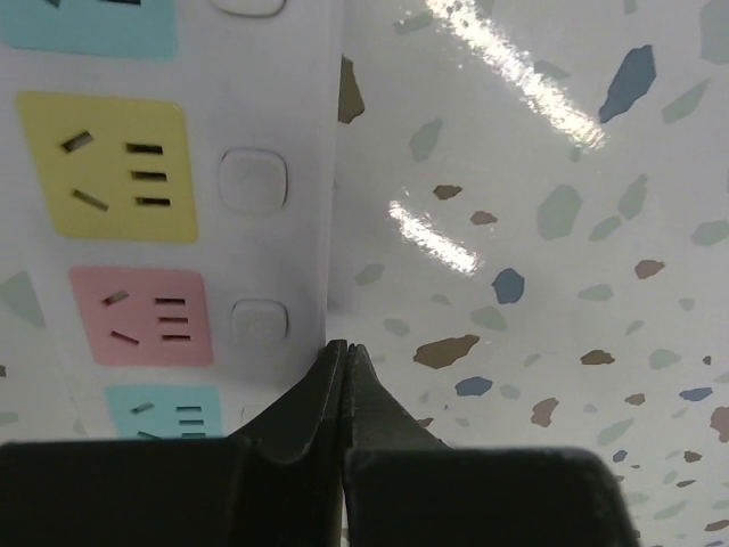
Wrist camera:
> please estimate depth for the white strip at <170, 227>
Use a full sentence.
The estimated depth of the white strip at <170, 227> from the camera is 10.3cm.
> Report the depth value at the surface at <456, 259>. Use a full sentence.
The surface at <456, 259> has a depth from the camera of 15.5cm.
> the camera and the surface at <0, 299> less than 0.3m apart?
yes
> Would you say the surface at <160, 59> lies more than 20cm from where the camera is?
no
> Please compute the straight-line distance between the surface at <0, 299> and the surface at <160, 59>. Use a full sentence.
The surface at <0, 299> and the surface at <160, 59> sit about 11.9cm from each other.
